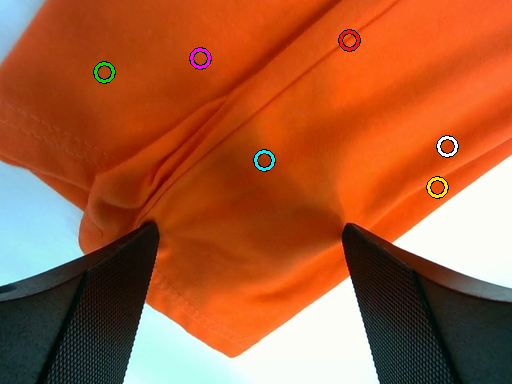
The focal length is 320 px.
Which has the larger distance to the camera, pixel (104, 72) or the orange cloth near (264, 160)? The orange cloth near (264, 160)
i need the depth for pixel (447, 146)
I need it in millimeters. 144 mm
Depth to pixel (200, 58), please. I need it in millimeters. 114 mm
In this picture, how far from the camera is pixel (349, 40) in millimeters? 118 mm
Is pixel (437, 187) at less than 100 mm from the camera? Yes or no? No
